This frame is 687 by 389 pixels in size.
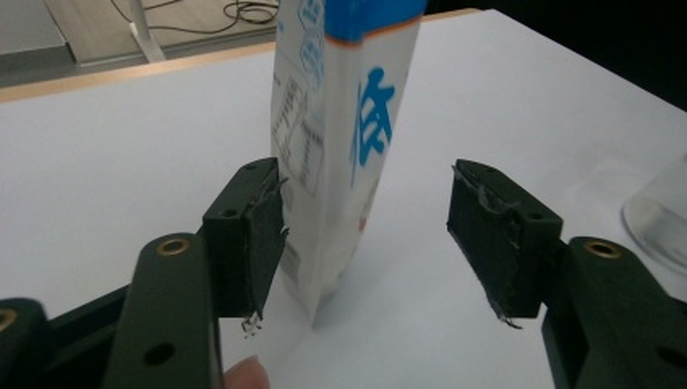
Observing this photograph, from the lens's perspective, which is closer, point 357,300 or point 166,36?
point 357,300

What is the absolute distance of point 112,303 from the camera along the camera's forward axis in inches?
2.71

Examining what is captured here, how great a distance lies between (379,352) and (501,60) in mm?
398

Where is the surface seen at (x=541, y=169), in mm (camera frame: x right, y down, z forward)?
(175, -22, 308)

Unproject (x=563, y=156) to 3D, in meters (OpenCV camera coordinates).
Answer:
(0.205, -0.036, 0.325)

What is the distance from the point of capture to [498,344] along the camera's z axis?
198 mm

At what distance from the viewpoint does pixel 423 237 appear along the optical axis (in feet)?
0.785

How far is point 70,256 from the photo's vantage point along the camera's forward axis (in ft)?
0.633

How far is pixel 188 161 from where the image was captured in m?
0.252

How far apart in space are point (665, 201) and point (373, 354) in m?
0.234

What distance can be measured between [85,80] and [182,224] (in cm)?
20.2

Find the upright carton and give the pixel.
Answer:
(344, 146)

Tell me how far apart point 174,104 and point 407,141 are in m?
0.198

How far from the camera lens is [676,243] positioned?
24.4cm

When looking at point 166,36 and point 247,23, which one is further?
point 247,23

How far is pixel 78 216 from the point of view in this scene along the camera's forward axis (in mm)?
210

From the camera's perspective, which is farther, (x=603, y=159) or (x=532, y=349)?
(x=603, y=159)

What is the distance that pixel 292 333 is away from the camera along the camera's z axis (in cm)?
18.5
